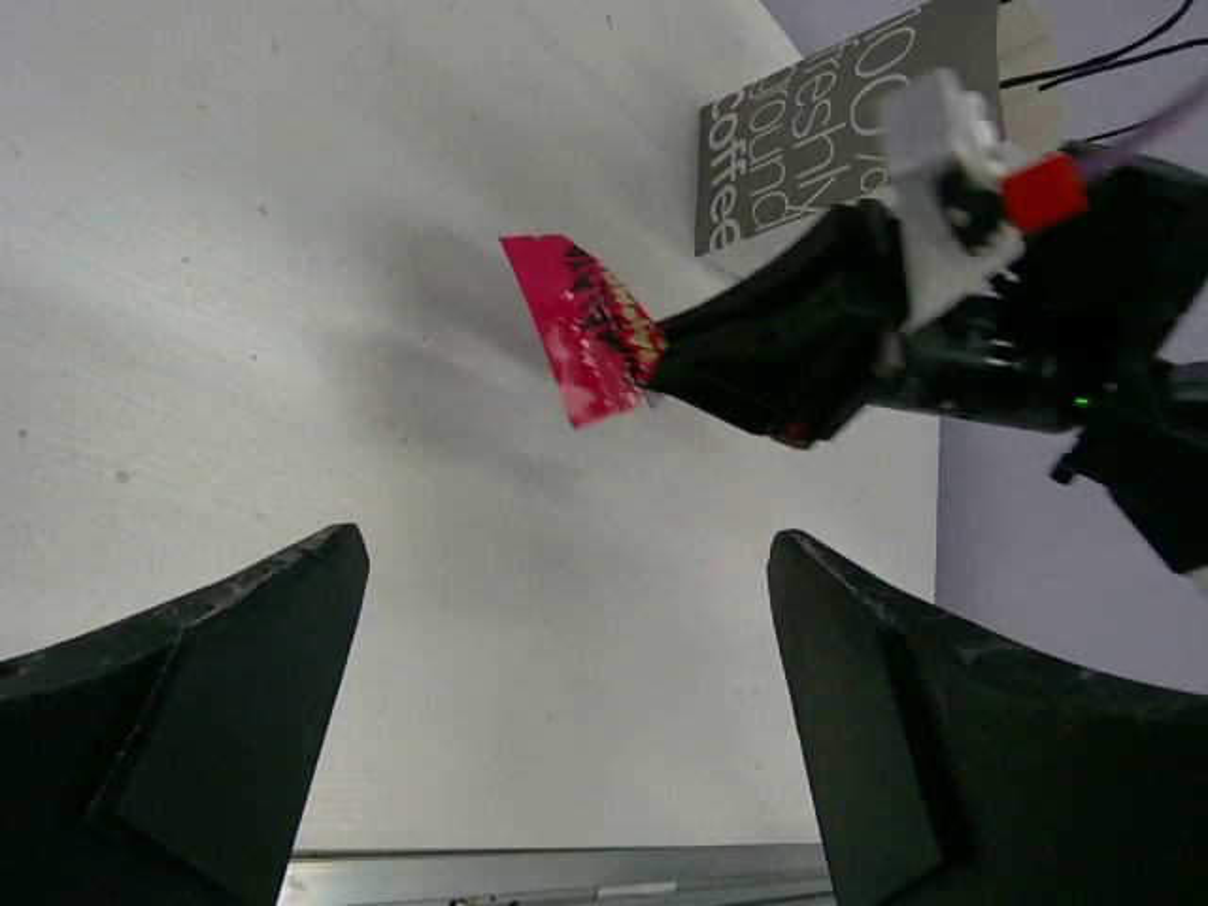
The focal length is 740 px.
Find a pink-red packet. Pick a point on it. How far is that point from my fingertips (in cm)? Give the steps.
Where the fingertips would meet: pixel (563, 543), depth: about 14.9 cm
Pink-red packet: pixel (606, 348), depth: about 32.1 cm
Ahead = object depth - fingertip depth = 32.1 - 14.9 = 17.2 cm
Right of the fingertips: about 1.3 cm
Down from the fingertips: about -6.5 cm
Straight-line distance = sqrt(ahead^2 + right^2 + down^2) = sqrt(17.2^2 + 1.3^2 + (-6.5)^2) = 18.4 cm
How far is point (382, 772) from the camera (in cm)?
34.4
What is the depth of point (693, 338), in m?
0.335
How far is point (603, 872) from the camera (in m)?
0.437
